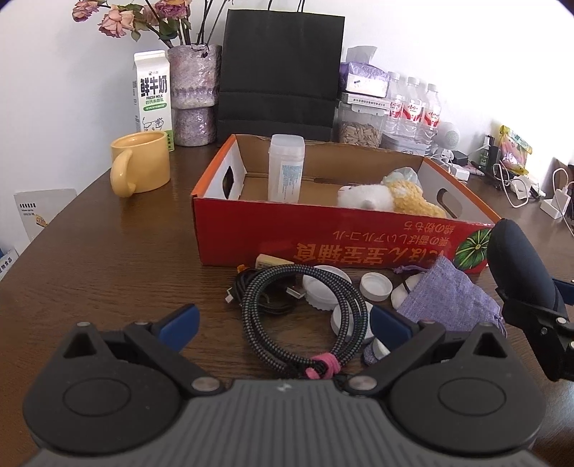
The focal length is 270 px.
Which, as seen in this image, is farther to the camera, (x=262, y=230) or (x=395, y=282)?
(x=395, y=282)

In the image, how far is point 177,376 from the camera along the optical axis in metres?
0.061

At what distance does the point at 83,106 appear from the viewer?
0.561 meters

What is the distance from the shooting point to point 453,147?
63.7 cm

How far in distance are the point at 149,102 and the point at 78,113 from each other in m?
0.391

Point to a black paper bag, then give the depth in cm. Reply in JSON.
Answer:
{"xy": [280, 75], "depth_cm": 49.3}

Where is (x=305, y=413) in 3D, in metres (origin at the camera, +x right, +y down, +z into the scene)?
(0.005, 0.038, 0.049)

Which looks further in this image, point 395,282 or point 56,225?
point 56,225

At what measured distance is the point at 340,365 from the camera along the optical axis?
15.6cm

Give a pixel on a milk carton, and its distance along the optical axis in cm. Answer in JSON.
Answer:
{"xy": [153, 95], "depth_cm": 44.5}

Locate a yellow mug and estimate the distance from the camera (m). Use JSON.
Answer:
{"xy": [142, 165], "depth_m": 0.341}

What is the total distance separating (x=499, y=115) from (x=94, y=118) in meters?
1.295

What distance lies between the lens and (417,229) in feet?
0.730

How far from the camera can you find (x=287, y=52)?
0.465 meters

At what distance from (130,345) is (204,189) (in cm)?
17.0

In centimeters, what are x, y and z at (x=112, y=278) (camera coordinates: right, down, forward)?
(-16.6, 3.7, 21.8)

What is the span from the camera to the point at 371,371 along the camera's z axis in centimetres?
6.5

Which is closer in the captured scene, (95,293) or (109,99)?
(95,293)

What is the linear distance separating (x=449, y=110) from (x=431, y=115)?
112mm

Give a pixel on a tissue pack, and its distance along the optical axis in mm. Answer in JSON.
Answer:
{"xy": [362, 77], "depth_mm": 475}

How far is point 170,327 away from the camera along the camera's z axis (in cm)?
10.2
